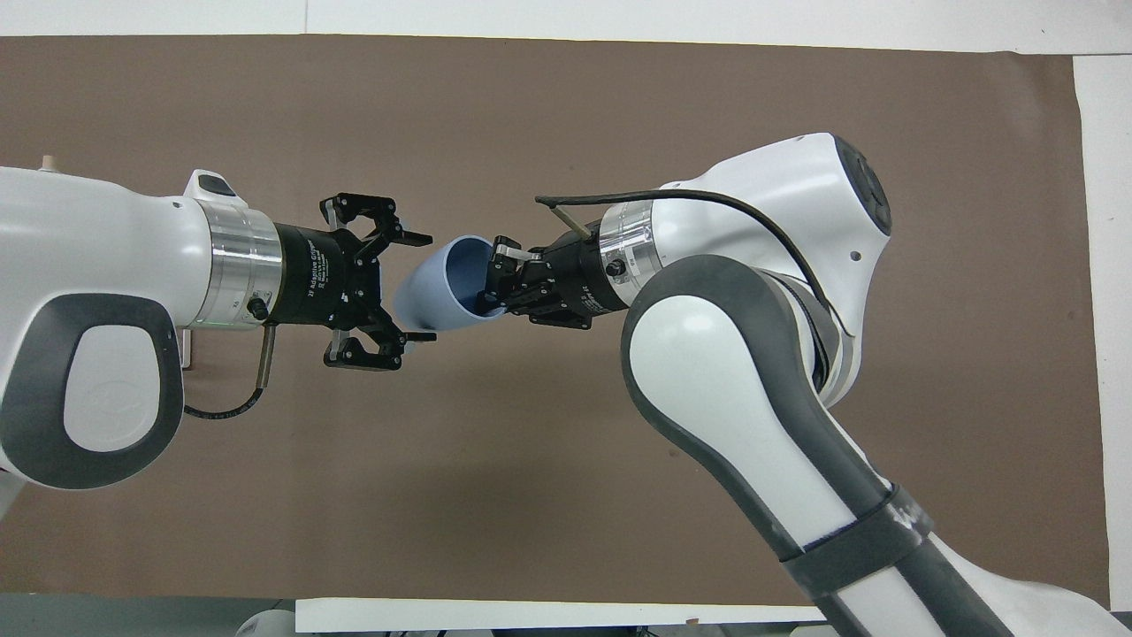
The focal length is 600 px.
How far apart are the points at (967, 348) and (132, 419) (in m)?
0.96
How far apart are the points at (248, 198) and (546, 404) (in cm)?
52.2
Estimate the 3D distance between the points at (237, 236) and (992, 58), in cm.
102.7
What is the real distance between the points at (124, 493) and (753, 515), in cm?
87.7
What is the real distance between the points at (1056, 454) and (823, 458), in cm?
81.4
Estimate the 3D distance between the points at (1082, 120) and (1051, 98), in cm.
5.5
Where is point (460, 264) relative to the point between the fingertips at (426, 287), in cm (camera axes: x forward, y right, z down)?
1.7, 2.9, -2.3
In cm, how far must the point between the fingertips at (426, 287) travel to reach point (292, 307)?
15.5
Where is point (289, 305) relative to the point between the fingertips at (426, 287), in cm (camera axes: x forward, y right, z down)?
-14.1, -6.6, 2.0
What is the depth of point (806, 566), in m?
0.28
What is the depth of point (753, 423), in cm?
28.9
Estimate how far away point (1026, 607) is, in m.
0.26
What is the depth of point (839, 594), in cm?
27.5
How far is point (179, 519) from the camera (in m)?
0.82
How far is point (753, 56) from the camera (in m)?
0.89
